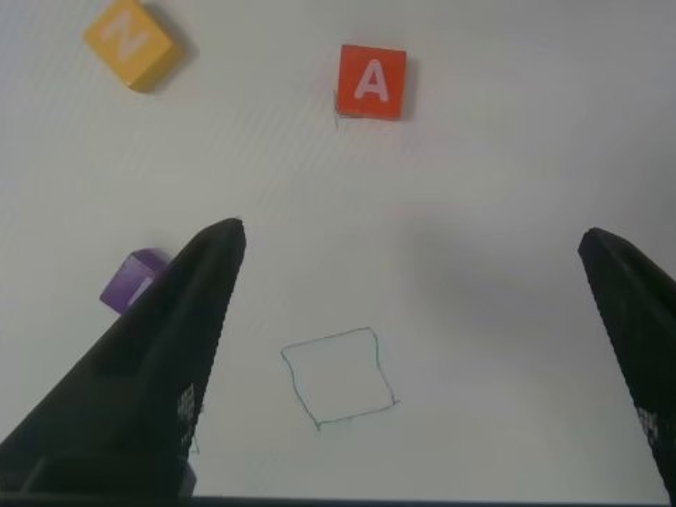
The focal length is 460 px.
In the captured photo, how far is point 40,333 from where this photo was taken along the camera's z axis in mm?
251

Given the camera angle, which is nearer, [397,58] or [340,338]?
[397,58]

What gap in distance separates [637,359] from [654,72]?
0.627 ft

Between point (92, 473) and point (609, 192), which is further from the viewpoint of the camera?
point (609, 192)

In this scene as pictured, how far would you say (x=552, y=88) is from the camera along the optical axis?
21.9 cm

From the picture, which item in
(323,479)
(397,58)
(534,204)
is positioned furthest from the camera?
(323,479)

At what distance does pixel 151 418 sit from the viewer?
7.7 centimetres

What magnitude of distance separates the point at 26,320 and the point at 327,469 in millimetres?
179

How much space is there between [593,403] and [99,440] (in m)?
0.25

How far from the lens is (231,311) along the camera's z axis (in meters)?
0.24

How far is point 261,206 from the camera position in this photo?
23.6cm

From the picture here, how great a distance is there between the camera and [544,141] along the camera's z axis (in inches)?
8.78

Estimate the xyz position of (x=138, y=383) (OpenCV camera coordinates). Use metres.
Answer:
(-0.032, 0.021, 0.077)

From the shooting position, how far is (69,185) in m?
0.24

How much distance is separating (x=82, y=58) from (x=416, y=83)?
0.529ft

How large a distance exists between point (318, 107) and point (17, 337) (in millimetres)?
198

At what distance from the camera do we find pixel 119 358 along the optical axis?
8.2 centimetres

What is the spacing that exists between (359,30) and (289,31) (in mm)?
34

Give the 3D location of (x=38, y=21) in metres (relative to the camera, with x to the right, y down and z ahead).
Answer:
(-0.141, -0.110, 0.229)

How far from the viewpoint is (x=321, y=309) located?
0.792 ft

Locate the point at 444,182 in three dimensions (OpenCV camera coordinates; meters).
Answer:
(0.054, -0.036, 0.229)

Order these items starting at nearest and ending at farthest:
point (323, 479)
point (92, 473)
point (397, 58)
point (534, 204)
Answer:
point (92, 473), point (397, 58), point (534, 204), point (323, 479)
